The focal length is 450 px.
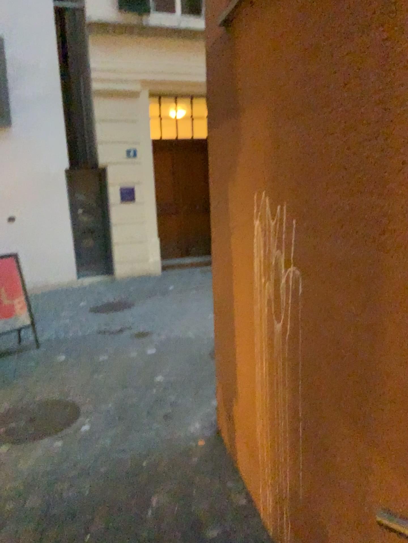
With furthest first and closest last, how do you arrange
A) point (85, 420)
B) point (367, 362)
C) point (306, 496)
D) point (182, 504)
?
point (85, 420) > point (182, 504) > point (306, 496) > point (367, 362)

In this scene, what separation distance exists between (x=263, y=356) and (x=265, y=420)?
31cm

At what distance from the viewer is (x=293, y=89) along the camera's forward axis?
61.1 inches

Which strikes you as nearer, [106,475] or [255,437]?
[255,437]

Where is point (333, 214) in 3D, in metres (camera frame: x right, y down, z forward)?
(0.39, -0.15, 1.35)

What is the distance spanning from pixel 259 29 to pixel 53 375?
12.0ft

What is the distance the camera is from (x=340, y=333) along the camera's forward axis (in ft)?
4.48

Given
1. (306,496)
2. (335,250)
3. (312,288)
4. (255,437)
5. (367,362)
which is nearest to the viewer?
(367,362)

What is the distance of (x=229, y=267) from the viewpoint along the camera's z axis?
2.48 m

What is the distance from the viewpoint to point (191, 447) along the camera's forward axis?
117 inches

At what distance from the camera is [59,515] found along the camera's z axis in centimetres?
242

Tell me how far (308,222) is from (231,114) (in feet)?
3.21

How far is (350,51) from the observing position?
120 centimetres

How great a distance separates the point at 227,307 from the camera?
2.58m

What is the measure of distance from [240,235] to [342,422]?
111cm

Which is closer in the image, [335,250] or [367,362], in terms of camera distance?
[367,362]

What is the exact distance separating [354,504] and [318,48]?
1.38m

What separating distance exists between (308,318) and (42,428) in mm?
2575

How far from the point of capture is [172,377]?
4.12m

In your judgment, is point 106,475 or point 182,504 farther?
point 106,475

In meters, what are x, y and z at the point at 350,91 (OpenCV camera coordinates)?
(0.40, -0.47, 1.22)

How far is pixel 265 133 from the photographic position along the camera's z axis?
1.84 m

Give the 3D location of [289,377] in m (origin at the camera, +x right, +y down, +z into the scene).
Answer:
(0.34, 0.44, 1.78)
